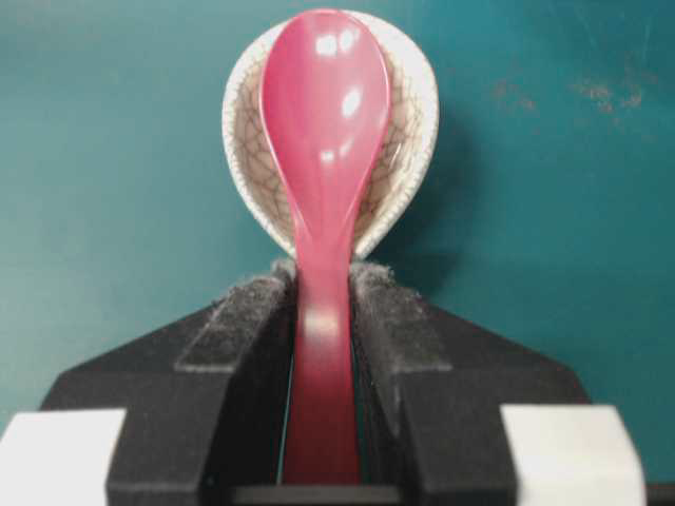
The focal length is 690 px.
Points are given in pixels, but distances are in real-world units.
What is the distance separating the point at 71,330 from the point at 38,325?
0.034 feet

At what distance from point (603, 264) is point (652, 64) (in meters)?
0.09

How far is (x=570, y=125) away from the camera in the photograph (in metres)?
0.23

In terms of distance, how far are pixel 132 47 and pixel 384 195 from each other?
4.98 inches

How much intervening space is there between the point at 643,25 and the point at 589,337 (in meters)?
0.13

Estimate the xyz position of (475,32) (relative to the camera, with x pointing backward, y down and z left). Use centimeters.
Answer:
(-25.2, -8.5, -5.2)

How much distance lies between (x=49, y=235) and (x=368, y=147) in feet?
0.35

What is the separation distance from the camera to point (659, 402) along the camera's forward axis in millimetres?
180

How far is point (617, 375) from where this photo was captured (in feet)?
0.61

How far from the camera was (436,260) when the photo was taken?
0.675ft

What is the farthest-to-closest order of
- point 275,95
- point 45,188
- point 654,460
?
point 45,188, point 275,95, point 654,460

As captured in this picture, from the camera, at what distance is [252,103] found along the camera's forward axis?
0.21 metres

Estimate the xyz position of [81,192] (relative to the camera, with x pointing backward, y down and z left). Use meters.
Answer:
(-0.227, -0.023, 0.083)

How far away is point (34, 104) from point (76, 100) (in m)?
0.01

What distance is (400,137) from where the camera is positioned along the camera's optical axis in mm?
208

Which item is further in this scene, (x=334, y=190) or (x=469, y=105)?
(x=469, y=105)

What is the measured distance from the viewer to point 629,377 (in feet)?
0.60

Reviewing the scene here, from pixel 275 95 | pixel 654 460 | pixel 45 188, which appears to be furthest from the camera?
pixel 45 188

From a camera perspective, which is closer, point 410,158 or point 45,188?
point 410,158

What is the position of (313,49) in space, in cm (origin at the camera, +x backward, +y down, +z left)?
(-20.5, -6.4, 0.6)

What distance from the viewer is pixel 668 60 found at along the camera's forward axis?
240mm

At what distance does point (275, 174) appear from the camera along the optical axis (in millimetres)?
209

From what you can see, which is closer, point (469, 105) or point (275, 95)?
point (275, 95)
